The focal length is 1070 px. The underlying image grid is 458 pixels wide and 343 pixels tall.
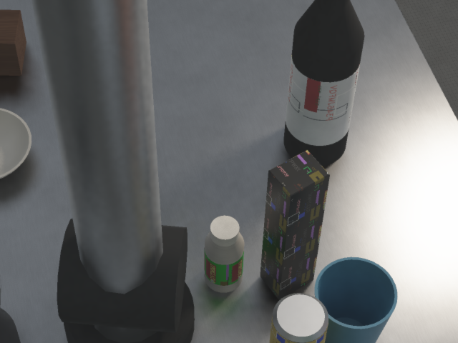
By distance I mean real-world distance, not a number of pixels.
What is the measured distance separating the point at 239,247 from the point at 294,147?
195 mm

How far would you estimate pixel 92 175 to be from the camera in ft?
2.802

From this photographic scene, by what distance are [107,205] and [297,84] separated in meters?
0.365

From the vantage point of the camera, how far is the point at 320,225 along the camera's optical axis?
109.0 centimetres

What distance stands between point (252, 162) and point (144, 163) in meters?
0.422

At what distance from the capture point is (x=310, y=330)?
990 millimetres

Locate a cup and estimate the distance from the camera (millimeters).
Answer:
(356, 299), 1122 millimeters

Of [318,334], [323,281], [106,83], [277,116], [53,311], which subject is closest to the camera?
[106,83]

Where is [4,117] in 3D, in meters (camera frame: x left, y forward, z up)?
(0.270, 1.285, 0.065)

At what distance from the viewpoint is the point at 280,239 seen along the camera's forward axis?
1.078 metres

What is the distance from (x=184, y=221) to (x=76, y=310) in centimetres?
23.5

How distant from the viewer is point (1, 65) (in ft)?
4.388

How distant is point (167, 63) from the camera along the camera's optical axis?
137.1 cm

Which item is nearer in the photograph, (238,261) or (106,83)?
(106,83)

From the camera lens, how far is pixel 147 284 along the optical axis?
1.004 m

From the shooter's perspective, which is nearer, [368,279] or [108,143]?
[108,143]

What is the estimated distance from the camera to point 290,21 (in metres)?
1.422

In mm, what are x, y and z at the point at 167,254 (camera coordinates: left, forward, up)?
(58, 1012, -79)
